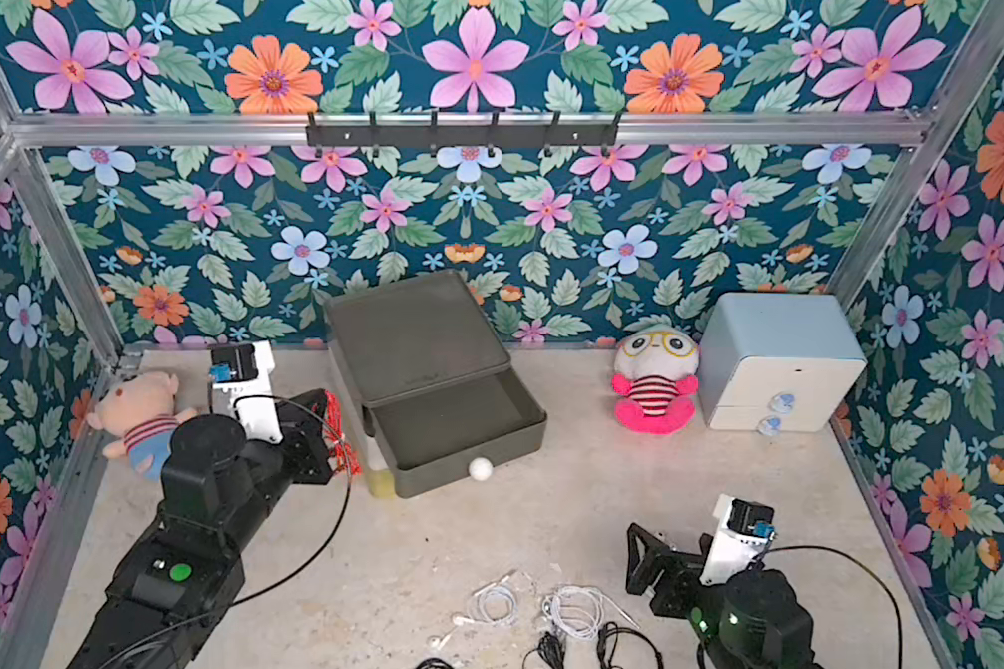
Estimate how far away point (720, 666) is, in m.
0.672
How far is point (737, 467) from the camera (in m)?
1.082
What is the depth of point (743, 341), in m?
1.023
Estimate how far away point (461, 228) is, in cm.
109.1
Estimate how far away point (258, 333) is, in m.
1.234
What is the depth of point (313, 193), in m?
1.043
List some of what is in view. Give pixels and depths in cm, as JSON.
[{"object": "white blue mini drawer cabinet", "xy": [768, 363], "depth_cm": 100.6}]
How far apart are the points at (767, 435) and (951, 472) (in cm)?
22.9
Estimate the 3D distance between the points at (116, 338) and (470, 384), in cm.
69.3
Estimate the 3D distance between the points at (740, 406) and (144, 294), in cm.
94.0
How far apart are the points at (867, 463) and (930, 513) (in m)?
0.148
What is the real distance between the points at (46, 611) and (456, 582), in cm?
53.8
